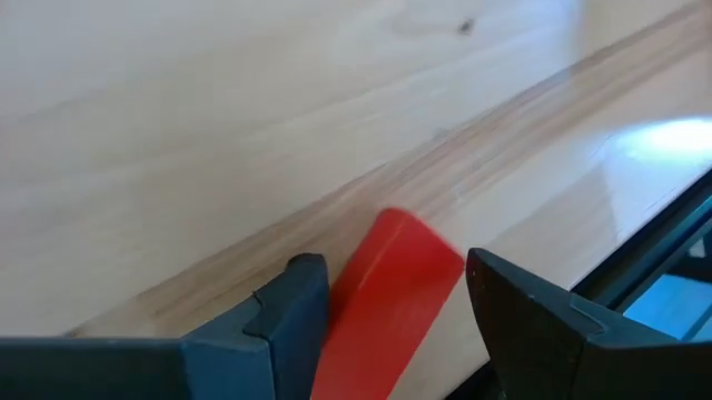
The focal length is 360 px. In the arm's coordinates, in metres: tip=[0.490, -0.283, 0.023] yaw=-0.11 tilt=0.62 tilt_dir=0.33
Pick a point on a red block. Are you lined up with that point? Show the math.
Red block: at (388, 295)
Going straight down, the gripper lands at: (391, 266)
Error right in the picture ≈ 0.000 m
Error up in the picture ≈ -0.009 m
Picture right, in the arm's axes = (cos(yaw), sin(yaw)) = (cos(-0.11), sin(-0.11)) = (0.994, -0.110)
Picture up, in the arm's axes = (-sin(yaw), cos(yaw)) = (0.110, 0.994)
Move = error right * picture right + error up * picture up = 0.000 * (0.994, -0.110) + (-0.009) * (0.110, 0.994) = (-0.001, -0.009) m
New position = tip + move = (0.490, -0.283) + (-0.001, -0.009) = (0.489, -0.292) m
Distance to move = sqrt((-0.001)^2 + (-0.009)^2) = 0.009 m
Lined up (within 0.02 m)? 0.009 < 0.02, so yes
